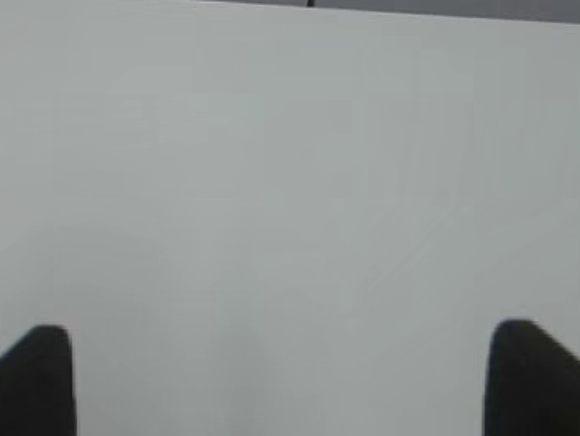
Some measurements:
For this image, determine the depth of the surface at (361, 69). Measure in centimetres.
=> 53.3 centimetres
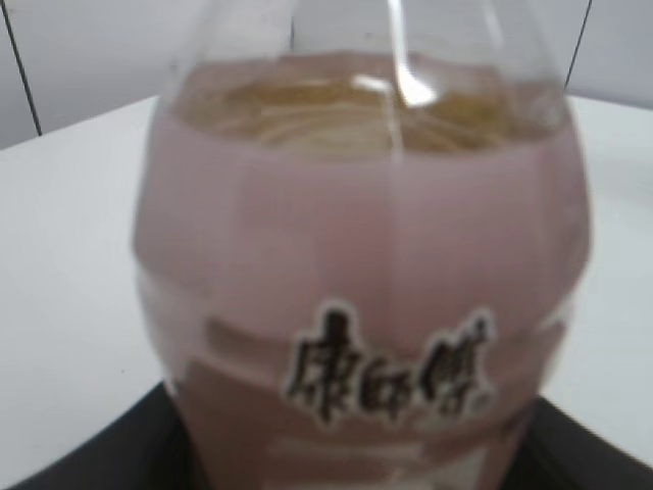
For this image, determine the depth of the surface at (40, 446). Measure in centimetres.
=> 21.4 centimetres
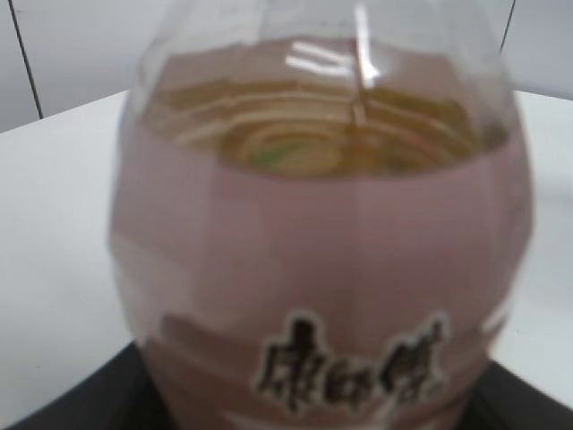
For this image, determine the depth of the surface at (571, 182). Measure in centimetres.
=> 39.7 centimetres
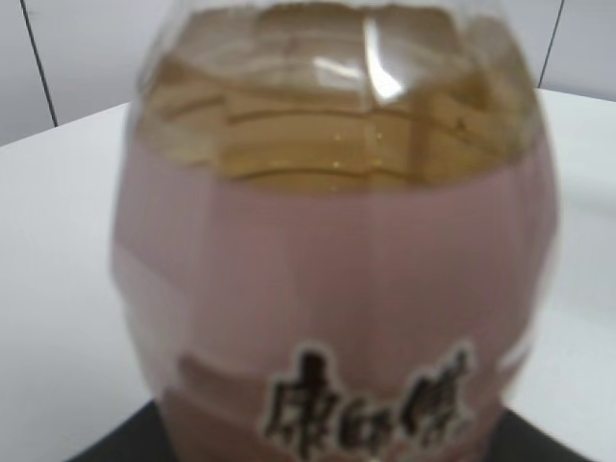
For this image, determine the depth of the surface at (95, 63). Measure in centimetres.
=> 55.8 centimetres
